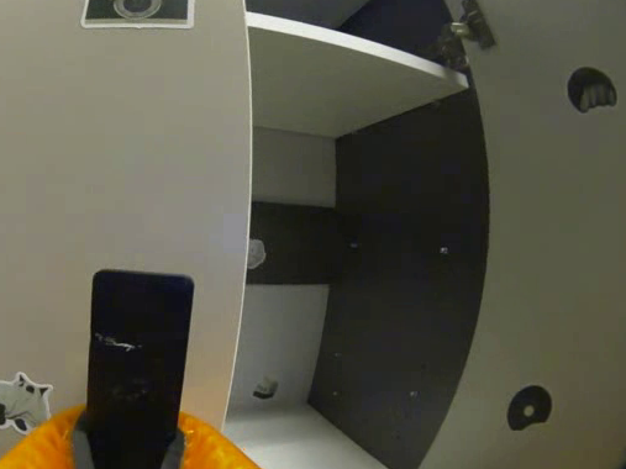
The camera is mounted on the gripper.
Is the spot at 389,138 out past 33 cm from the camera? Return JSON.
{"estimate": true}

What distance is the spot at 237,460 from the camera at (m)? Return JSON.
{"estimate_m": 0.104}

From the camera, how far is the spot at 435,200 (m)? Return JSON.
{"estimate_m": 0.392}

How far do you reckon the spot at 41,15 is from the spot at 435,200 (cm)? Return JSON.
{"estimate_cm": 36.9}

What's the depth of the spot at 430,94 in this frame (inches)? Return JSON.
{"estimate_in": 14.6}

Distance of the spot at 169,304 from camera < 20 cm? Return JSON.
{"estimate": true}

